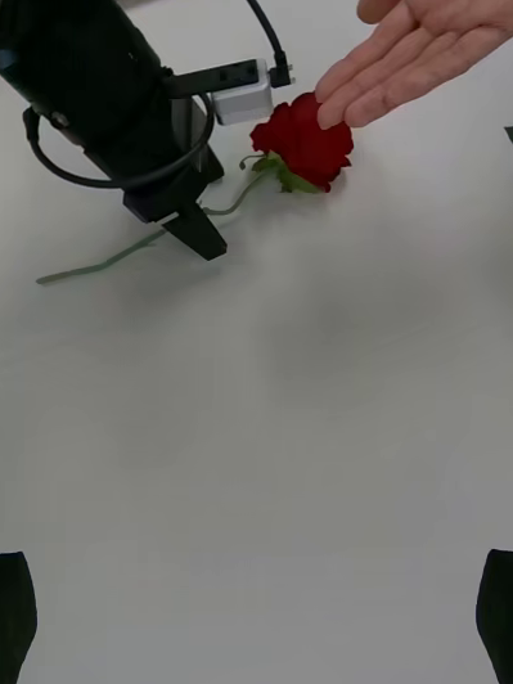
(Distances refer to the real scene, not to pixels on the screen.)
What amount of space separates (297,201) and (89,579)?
1.130 feet

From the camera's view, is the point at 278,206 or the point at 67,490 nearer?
the point at 67,490

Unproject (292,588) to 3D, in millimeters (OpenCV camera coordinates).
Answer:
(23, 158, 332)

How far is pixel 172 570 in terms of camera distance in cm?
34.6

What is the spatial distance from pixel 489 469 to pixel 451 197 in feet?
0.75

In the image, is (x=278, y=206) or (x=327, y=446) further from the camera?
(x=278, y=206)

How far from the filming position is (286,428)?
373 millimetres

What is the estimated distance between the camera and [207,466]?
1.216ft

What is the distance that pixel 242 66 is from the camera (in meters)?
0.35

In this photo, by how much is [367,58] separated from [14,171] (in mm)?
396

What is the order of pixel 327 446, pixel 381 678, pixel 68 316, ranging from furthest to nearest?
pixel 68 316, pixel 327 446, pixel 381 678

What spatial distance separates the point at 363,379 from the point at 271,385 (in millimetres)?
68

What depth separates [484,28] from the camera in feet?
0.88

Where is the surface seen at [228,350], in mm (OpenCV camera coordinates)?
(-23, 6, 405)

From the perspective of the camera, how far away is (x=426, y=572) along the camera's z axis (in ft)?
1.06

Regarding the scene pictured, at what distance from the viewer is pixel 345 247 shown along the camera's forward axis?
42.7 cm

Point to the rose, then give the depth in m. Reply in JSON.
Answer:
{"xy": [304, 142], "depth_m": 0.406}

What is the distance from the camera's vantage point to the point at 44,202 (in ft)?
1.64
